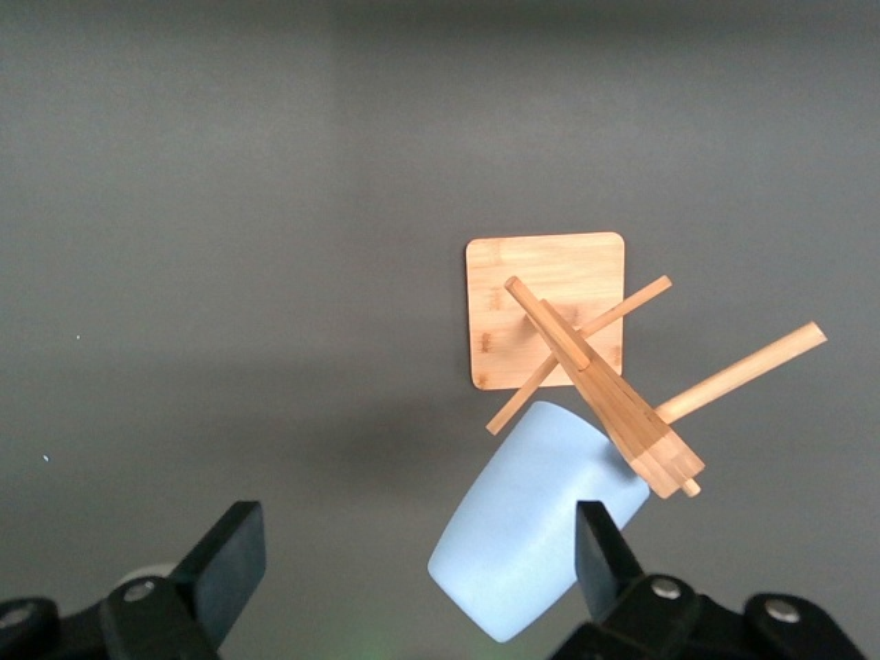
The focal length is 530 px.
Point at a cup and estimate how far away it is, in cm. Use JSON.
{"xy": [536, 528], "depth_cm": 25.3}
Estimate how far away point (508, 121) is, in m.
0.526
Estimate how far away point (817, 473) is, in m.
0.615
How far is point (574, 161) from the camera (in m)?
0.535
